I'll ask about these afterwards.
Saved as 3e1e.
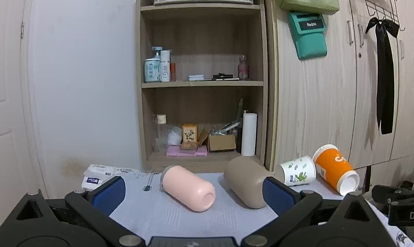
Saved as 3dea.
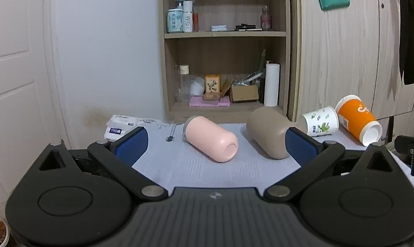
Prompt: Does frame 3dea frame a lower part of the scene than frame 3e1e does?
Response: yes

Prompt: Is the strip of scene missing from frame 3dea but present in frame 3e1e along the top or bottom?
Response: top

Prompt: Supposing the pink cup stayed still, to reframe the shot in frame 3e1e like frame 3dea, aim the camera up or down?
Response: down

